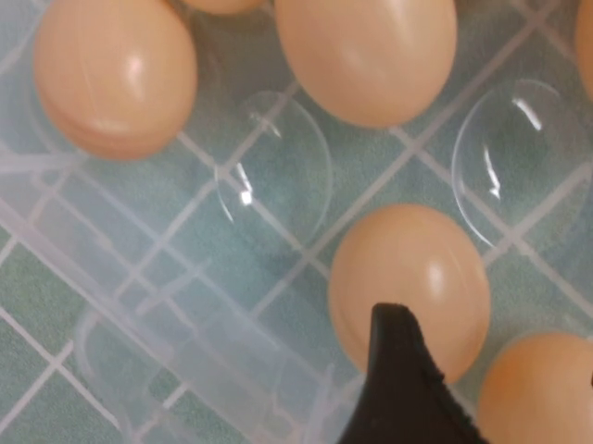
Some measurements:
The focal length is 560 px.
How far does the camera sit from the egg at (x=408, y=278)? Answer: 140 mm.
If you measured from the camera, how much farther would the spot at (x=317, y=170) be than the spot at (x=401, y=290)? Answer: 38 mm.
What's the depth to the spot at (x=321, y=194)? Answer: 178 mm.
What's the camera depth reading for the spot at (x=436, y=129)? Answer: 168 mm.
